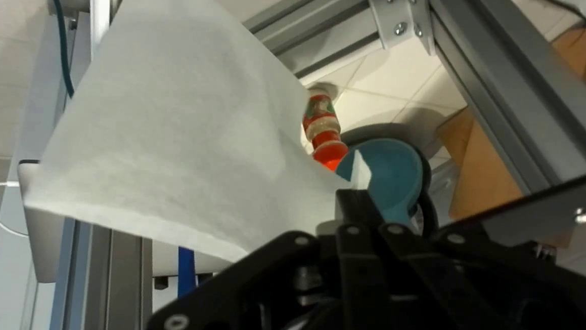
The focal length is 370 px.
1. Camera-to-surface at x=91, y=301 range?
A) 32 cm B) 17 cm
A
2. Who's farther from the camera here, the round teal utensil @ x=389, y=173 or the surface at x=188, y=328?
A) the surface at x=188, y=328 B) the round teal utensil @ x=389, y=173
B
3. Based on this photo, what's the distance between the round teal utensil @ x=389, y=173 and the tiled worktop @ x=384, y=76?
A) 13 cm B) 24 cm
B
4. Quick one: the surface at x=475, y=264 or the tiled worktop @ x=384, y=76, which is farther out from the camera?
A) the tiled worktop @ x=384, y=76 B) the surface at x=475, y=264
A
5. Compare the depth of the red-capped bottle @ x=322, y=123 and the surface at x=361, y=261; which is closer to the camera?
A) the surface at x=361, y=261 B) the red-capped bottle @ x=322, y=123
A
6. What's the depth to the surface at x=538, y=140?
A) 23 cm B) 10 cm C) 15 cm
A
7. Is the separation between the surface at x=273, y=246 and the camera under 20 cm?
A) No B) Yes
B
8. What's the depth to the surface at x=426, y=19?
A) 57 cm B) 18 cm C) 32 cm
C
